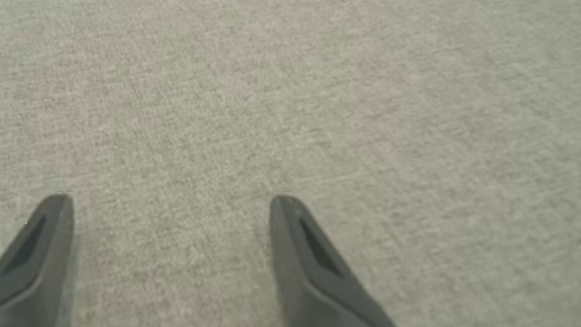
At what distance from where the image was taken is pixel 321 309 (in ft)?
0.27

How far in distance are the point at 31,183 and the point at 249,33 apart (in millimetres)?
88

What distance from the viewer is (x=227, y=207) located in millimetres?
106

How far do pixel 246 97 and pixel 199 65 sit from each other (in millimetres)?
21

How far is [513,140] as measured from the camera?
137mm

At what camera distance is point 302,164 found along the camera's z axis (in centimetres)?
12.0

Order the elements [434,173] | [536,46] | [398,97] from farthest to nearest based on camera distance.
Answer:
[536,46] → [398,97] → [434,173]

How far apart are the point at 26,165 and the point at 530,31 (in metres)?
0.16

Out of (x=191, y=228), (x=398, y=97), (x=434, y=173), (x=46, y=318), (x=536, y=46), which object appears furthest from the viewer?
(x=536, y=46)

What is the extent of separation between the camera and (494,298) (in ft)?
0.33

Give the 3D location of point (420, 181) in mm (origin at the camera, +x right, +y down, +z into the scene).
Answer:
(28, 4, 121)

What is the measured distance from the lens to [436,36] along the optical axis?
0.17 meters

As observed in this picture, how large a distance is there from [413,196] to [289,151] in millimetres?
28

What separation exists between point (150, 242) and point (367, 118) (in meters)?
0.07

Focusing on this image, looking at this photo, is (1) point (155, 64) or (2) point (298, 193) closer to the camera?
(2) point (298, 193)

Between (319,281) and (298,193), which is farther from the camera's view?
(298,193)

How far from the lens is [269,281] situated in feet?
0.31

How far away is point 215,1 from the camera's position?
0.592 ft

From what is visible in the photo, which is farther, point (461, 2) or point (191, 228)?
point (461, 2)

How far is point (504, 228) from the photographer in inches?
4.52

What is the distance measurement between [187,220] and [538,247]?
70 millimetres

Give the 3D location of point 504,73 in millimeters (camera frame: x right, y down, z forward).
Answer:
(59, -25, 161)

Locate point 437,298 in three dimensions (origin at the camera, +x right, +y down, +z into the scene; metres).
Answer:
(0.026, 0.025, 0.099)
